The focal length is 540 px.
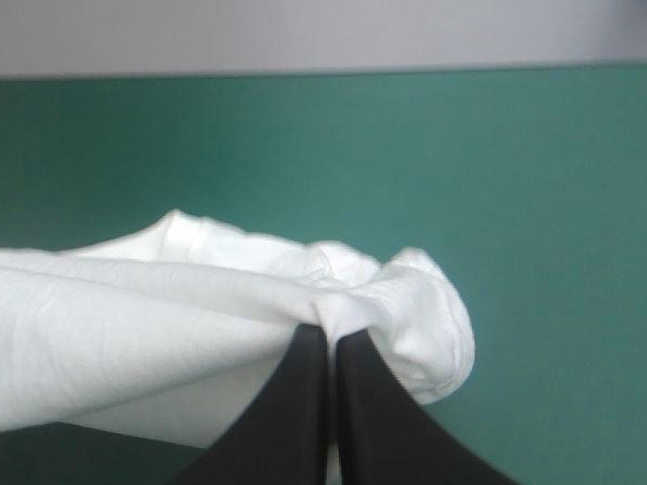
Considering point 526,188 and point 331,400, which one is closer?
point 331,400

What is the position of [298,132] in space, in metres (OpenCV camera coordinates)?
(-0.018, -0.080, 0.391)

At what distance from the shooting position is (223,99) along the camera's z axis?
406 mm

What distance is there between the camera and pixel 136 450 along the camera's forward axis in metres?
0.314

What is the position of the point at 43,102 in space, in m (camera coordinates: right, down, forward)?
(-0.215, -0.108, 0.413)

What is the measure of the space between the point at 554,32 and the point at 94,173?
1.340ft

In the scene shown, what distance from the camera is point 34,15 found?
0.460m

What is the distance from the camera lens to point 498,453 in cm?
30.4

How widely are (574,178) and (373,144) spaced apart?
0.137 m

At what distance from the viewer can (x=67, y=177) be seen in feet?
1.263

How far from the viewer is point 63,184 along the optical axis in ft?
1.256

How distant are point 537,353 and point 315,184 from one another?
0.176 metres

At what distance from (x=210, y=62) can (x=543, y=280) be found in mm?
312

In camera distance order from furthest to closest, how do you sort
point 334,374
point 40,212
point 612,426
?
point 40,212
point 612,426
point 334,374

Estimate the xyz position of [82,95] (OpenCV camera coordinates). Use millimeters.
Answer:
(-185, -113, 414)

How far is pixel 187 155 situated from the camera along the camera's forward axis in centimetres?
38.8

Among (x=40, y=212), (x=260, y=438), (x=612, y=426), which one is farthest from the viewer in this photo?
(x=40, y=212)

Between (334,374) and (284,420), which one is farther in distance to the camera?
(334,374)

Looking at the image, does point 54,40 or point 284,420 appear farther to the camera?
point 54,40

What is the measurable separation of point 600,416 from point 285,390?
28.0 centimetres

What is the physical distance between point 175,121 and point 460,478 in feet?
1.237

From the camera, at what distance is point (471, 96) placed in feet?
1.301

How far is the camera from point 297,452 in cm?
7.2
